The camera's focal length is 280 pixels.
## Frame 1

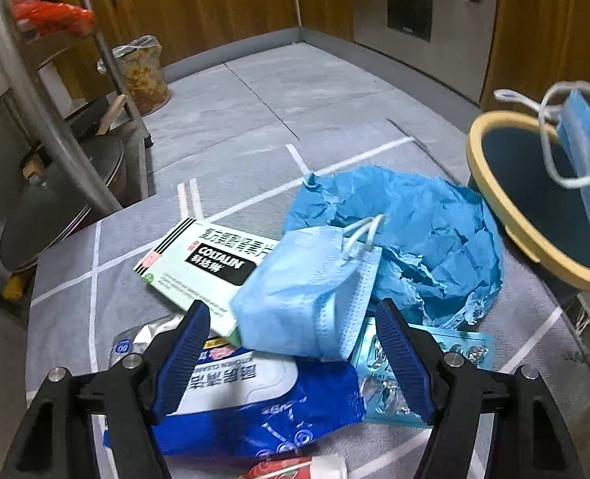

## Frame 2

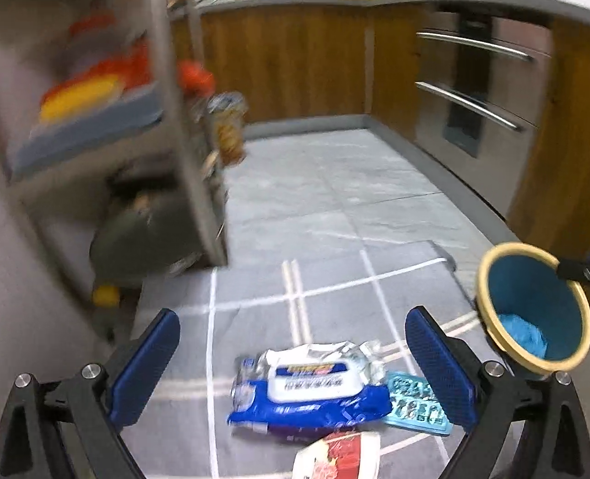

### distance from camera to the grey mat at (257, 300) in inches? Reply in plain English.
The camera is separated from the grey mat at (257, 300) by 15.7 inches.

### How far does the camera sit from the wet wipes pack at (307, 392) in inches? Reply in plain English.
From the lens, the wet wipes pack at (307, 392) is about 9.9 inches away.

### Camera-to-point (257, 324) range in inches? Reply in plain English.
The distance from the camera to point (257, 324) is 14.5 inches.

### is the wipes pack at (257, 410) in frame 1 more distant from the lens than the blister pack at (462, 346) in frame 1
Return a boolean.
False

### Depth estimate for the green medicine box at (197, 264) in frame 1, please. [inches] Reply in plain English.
The picture puts the green medicine box at (197, 264) in frame 1 at a depth of 7.4 inches.

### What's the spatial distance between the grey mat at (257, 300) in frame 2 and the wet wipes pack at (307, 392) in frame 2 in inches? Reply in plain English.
The distance of the grey mat at (257, 300) in frame 2 from the wet wipes pack at (307, 392) in frame 2 is about 6.9 inches.

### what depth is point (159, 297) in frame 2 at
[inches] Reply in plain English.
The estimated depth of point (159, 297) in frame 2 from the camera is 15.8 inches.

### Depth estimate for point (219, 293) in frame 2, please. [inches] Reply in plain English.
Relative to the camera, point (219, 293) in frame 2 sits at a depth of 16.1 inches.

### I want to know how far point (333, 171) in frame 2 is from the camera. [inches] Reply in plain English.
The z-distance from the camera to point (333, 171) in frame 2 is 45.8 inches.

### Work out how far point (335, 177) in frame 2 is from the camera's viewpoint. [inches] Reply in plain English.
The z-distance from the camera to point (335, 177) in frame 2 is 44.3 inches.

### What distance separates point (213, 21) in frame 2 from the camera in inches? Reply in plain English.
Point (213, 21) in frame 2 has a depth from the camera of 39.4 inches.

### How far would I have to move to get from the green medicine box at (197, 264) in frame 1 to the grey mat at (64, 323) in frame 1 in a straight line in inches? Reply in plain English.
The segment joining the green medicine box at (197, 264) in frame 1 and the grey mat at (64, 323) in frame 1 has a length of 7.1 inches.

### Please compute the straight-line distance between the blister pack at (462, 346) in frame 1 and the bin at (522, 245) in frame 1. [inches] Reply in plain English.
Straight-line distance, the blister pack at (462, 346) in frame 1 to the bin at (522, 245) in frame 1: 4.2 inches.

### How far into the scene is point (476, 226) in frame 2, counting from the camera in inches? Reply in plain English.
Point (476, 226) in frame 2 appears at a camera distance of 33.4 inches.

